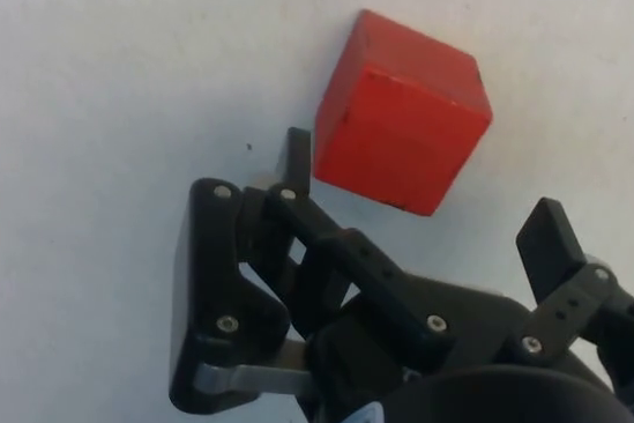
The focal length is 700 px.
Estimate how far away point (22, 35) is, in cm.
27.8
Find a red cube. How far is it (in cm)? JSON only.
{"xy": [404, 113], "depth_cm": 23.9}
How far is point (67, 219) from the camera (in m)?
0.34
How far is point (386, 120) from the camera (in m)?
0.24
